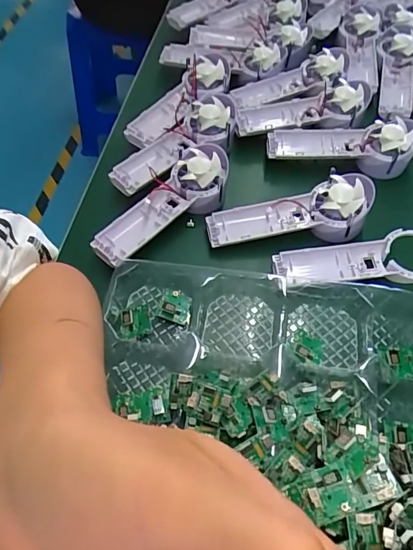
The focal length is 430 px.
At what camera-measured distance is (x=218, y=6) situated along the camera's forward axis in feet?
2.170

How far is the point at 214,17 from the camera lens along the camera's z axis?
668mm

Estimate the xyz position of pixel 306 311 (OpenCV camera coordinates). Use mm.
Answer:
(96, 35, 411)

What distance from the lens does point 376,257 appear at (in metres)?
0.444

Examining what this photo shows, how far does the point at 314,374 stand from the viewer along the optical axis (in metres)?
0.375

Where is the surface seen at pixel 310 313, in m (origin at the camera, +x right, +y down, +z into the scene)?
(0.100, 0.037, 0.410)

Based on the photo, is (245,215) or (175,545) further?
(245,215)

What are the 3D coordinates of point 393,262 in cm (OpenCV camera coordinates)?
(19.1, -1.3, 43.4)

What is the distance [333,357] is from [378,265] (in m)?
0.119

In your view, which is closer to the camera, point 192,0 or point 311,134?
point 311,134

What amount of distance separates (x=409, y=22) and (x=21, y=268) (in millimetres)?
636

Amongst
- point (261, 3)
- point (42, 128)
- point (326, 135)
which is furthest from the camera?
point (42, 128)

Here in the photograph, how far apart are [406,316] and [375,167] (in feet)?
0.642

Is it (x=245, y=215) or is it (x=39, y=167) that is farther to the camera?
(x=39, y=167)

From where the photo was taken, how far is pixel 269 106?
0.553 metres

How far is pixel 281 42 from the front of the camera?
607 millimetres

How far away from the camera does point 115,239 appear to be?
1.439ft

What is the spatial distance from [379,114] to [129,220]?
356mm

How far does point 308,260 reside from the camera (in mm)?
452

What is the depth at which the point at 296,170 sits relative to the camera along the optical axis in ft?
1.740

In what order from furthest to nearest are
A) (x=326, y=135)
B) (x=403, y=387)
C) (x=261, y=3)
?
(x=261, y=3) → (x=326, y=135) → (x=403, y=387)

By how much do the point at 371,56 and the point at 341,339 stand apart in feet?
1.510

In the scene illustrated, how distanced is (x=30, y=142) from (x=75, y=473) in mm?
1781
